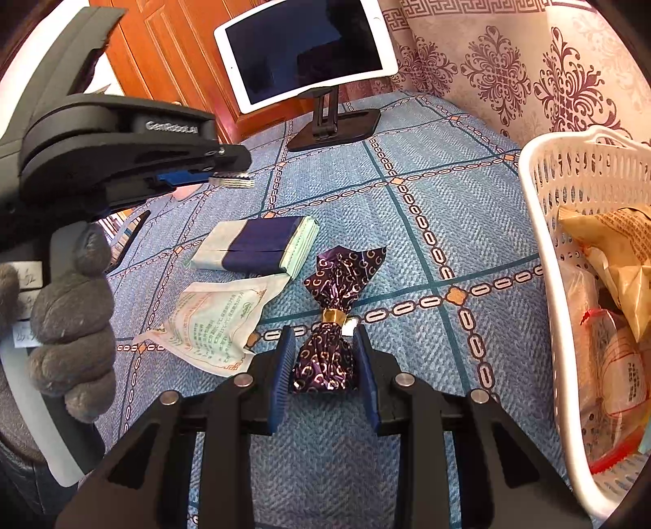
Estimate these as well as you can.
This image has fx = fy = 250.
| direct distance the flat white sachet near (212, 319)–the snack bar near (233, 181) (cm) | 9.2 |
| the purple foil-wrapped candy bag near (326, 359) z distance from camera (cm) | 10.3 |
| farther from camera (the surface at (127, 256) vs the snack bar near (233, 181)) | surface at (127, 256) |
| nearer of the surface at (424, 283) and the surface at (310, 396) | surface at (310, 396) |
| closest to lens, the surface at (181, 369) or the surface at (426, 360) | surface at (426, 360) |
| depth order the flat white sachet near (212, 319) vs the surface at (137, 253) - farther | surface at (137, 253) |
